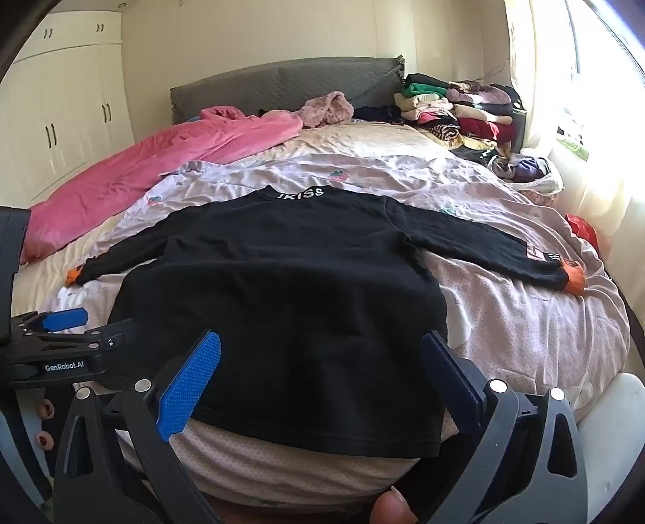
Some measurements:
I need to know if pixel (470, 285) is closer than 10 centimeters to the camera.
no
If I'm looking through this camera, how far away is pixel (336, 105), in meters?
1.544 meters
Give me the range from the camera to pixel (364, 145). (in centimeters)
95.2 centimeters
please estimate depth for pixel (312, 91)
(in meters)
1.719 meters
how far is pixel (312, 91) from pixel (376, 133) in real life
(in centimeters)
97.3 centimeters
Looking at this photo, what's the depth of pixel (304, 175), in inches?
23.6 inches
